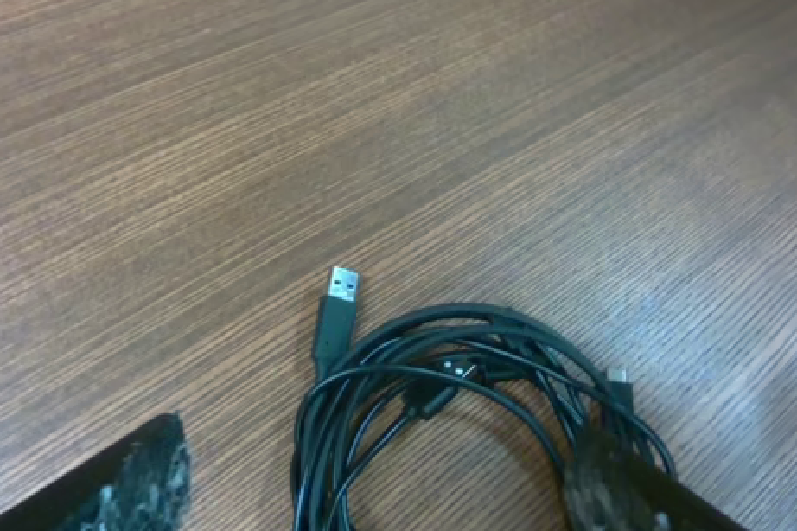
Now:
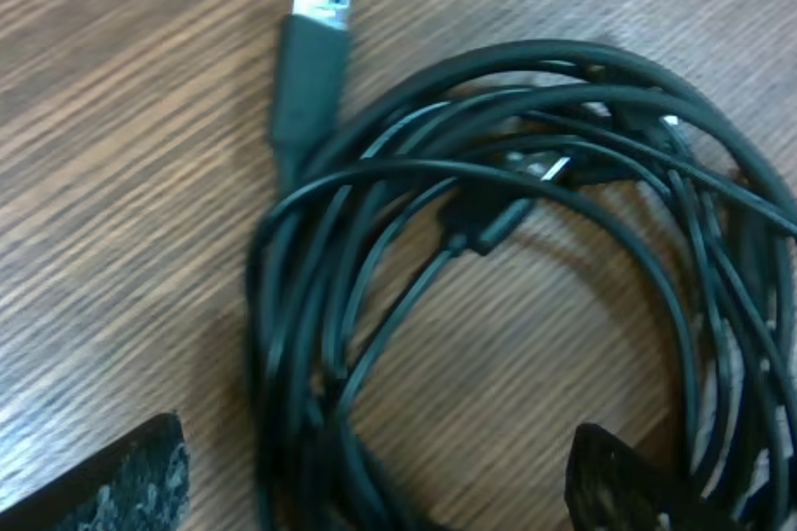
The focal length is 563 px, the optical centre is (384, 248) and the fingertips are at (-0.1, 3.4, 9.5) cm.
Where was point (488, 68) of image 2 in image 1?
[430, 317]
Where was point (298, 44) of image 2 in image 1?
[328, 308]
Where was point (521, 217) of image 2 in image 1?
[450, 397]
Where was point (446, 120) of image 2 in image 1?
[405, 343]
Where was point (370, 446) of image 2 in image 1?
out of view
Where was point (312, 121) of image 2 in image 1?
[335, 347]
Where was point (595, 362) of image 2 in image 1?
[511, 495]
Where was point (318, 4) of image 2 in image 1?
[340, 289]
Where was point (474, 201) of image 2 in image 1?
[421, 389]
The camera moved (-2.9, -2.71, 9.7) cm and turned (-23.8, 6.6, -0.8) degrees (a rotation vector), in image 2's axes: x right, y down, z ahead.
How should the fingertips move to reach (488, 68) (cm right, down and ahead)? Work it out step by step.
In image 1: (430, 317)
Lens distortion: small
Corrected for the turn = (430, 317) rotated by (23.8, -6.6, 0.8) degrees = (365, 78)
Disparity in x = 365 - 488 = -123 px
Pixels from centre = 365 - 384 = -19 px
Depth = (focal length * move right - pixels from centre * move ahead) / disparity = (563 * (-2.9) - (-19) * 9.7) / (-123) = (-1632.7 - (-184.3)) / (-123) = -1448.4 / (-123) = 11.8 cm
Right of the camera = (x - centre x) * depth / focal length = (488 - 384) * 11.8 / 563 = 2.2 cm
Down from the camera = (y - centre y) * depth / focal length = (68 - 248) * 11.8 / 563 = -3.8 cm
From the fingertips = (right, down, depth) - fingertips = (2.2, -3.8, 11.8) - (-0.1, 3.4, 9.5) = (2.3, -7.2, 2.3) cm
Is that point where the fingertips would close? no
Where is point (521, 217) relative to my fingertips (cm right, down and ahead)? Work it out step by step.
In image 1: (450, 397)
Lens distortion: small
Corrected for the turn = (450, 397) rotated by (23.8, -6.6, 0.8) degrees = (383, 159)
Disparity in x = 383 - 521 = -138 px
Pixels from centre = 383 - 384 = -1 px
Depth = (focal length * move right - pixels from centre * move ahead) / disparity = (563 * (-2.9) - (-1) * 9.7) / (-138) = (-1632.7 - (-9.7)) / (-138) = -1623 / (-138) = 11.8 cm
Right of the camera = (x - centre x) * depth / focal length = (521 - 384) * 11.8 / 563 = 2.9 cm
Down from the camera = (y - centre y) * depth / focal length = (217 - 248) * 11.8 / 563 = -0.6 cm
From the fingertips = (right, down, depth) - fingertips = (2.9, -0.6, 11.8) - (-0.1, 3.4, 9.5) = (3.0, -4.0, 2.3) cm
Is that point where the fingertips would close? no
